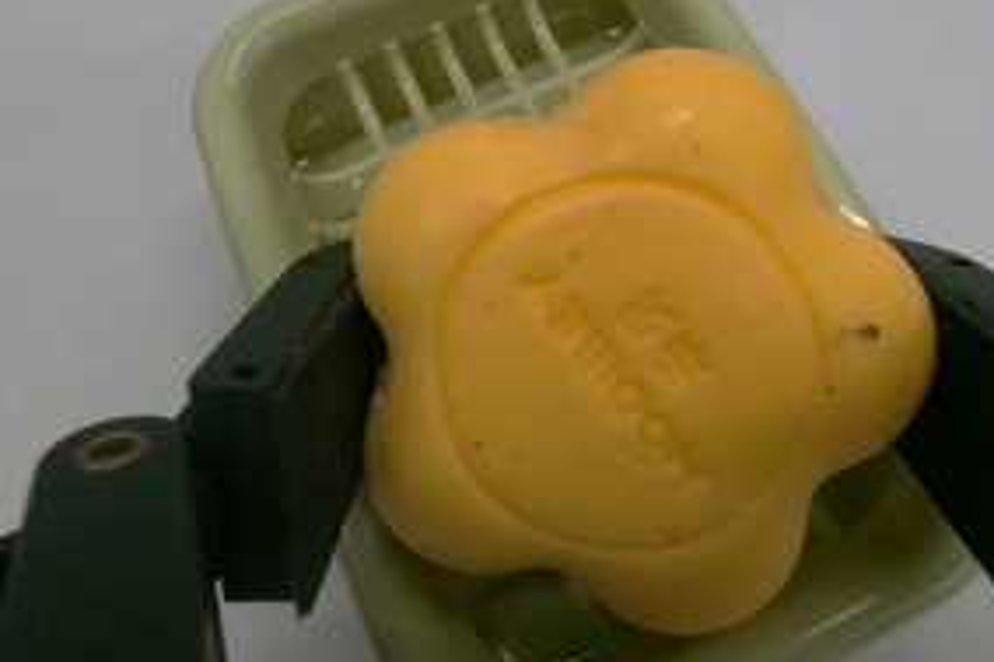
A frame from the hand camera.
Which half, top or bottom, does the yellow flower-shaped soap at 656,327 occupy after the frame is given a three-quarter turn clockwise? top
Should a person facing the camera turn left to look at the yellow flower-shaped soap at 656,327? yes
